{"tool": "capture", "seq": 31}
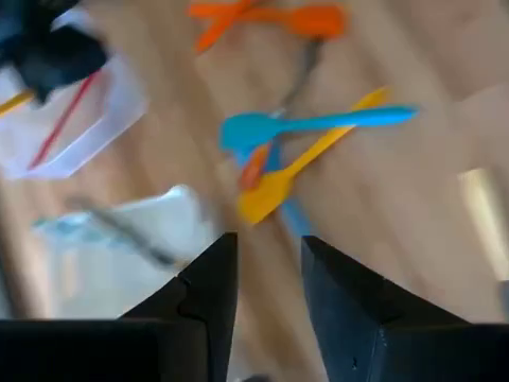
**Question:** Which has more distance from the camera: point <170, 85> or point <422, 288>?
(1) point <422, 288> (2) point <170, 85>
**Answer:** 2

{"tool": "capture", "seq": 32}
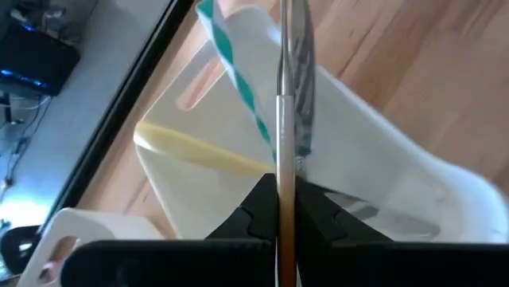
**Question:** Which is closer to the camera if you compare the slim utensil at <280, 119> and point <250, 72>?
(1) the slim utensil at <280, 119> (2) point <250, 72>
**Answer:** 1

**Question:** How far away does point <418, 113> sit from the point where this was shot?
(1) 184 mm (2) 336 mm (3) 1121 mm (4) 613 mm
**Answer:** 1

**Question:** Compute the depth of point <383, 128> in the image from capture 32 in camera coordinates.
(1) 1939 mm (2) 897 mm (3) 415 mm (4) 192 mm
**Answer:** 4

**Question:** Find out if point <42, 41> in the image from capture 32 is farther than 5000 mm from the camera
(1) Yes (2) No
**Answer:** 2

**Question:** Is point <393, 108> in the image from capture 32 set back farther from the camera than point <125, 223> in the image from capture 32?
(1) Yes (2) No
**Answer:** 2

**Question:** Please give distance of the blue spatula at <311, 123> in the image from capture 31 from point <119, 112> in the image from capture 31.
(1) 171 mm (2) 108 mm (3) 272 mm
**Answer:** 3

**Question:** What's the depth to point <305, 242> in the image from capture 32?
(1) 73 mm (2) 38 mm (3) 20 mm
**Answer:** 1

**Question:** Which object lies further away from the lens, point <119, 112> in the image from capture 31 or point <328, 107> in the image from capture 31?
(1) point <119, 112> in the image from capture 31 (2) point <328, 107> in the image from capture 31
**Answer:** 1

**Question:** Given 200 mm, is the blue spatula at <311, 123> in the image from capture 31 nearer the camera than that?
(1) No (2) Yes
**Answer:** 1

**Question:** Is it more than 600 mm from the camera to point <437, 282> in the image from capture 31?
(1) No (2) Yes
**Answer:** 1

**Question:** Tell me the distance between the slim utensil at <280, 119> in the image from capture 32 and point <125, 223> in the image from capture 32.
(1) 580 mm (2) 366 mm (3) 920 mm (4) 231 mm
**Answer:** 4

